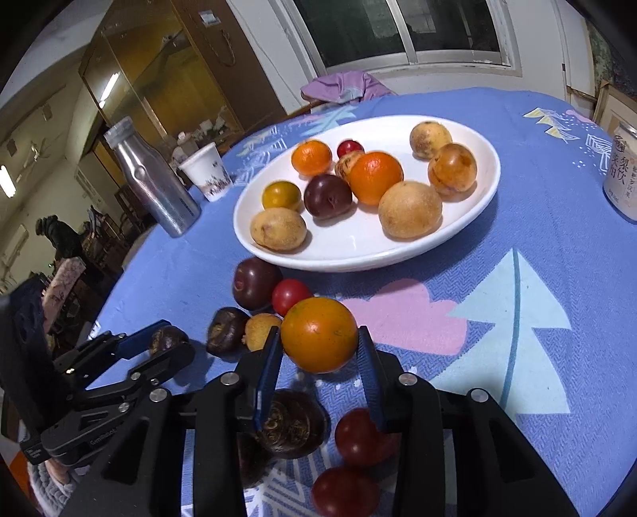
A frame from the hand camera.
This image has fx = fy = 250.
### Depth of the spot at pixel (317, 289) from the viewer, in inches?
Roughly 7.0in.

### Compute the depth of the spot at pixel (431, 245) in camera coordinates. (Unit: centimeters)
Roughly 12.1cm.

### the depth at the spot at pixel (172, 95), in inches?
Roughly 41.4in.

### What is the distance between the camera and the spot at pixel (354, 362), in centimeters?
Roughly 13.4cm.

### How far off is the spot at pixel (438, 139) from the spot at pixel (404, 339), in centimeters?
Roughly 18.9cm.

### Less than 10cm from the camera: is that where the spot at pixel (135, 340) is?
Nope.

